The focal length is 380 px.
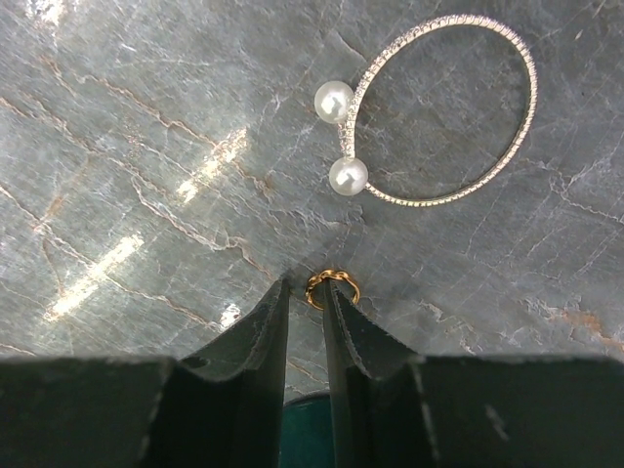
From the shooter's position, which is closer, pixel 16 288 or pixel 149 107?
pixel 149 107

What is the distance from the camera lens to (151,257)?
0.471 ft

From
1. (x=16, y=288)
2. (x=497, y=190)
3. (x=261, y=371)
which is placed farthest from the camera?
(x=16, y=288)

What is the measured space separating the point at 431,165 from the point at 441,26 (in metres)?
0.042

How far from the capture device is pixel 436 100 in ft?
0.370

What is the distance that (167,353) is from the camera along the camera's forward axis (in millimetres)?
173

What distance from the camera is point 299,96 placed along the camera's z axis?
11.2 cm

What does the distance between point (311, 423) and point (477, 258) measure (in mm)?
106

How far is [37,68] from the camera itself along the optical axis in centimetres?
10.8

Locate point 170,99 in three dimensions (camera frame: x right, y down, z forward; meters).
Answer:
(-0.042, -0.040, 0.112)

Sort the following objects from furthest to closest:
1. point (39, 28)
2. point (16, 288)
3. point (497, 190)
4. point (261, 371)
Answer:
point (16, 288), point (497, 190), point (39, 28), point (261, 371)

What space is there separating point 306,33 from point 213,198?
5.9 centimetres

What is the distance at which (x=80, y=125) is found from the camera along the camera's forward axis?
11.6 cm

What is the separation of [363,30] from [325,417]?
0.160 m

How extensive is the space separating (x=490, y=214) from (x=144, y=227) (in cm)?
12.3

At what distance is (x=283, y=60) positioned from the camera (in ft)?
0.350

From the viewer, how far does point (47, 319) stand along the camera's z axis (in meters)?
0.161

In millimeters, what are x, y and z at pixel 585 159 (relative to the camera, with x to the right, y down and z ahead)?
(89, -24, 123)

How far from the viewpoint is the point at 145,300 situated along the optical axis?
0.155 m

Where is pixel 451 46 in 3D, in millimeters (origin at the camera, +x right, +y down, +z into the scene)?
(39, -52, 105)

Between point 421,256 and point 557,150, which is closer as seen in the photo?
point 557,150

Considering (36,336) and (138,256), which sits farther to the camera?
(36,336)

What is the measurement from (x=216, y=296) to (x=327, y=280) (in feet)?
0.151
